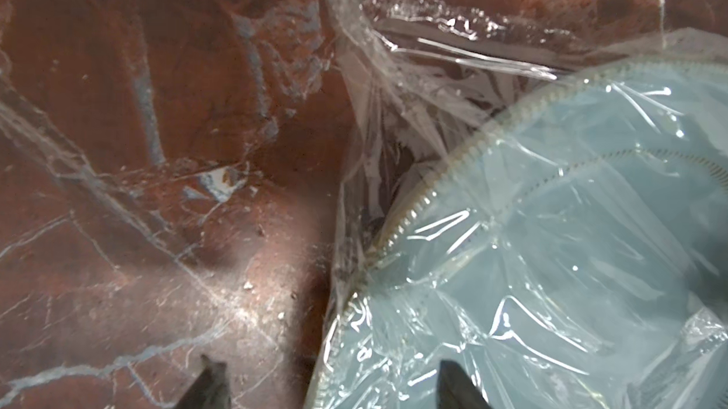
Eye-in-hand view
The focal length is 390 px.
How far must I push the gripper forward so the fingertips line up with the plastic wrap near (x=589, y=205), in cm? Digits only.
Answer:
4.8
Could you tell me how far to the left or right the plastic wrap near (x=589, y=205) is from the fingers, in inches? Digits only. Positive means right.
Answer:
+3.4
